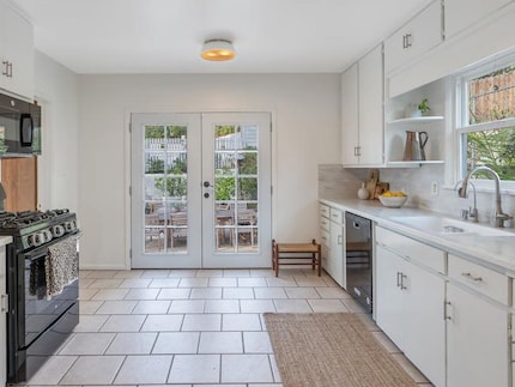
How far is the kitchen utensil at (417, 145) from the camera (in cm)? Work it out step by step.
Edge pixels: (415, 131), (415, 161)
Actual span ≈ 26.5 cm
Span in the image = 161 − 131 = 30 px
Focal length ≈ 390 px
Distance from the camera = focal length × actual span / span in the image = 390 × 26.5 / 30 = 344.5 cm
